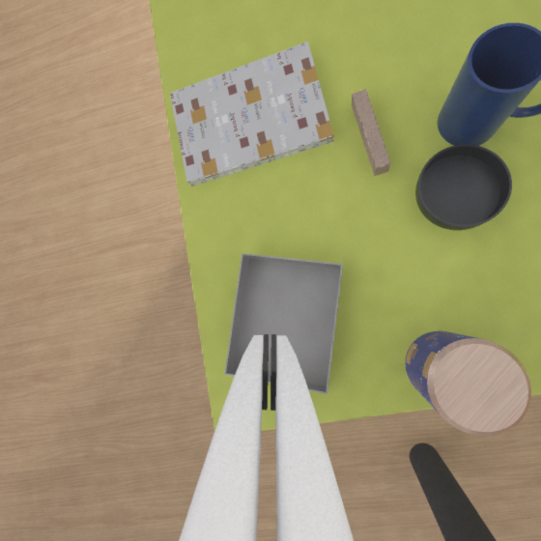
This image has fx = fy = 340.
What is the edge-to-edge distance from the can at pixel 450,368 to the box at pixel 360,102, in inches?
7.5 inches
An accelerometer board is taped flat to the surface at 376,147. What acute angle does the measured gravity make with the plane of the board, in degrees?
89 degrees
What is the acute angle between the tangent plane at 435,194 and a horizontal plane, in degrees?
0 degrees
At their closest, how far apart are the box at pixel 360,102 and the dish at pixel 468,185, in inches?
1.3 inches
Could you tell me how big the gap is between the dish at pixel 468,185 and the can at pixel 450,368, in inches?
4.4 inches
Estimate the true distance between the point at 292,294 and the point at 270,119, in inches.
8.7 inches
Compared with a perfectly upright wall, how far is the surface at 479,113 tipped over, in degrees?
0 degrees
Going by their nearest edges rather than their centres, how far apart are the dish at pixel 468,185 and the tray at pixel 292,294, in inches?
4.2 inches
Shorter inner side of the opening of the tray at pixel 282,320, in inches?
4.5 inches
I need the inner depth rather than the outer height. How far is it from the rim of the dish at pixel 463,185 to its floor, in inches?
0.8 inches
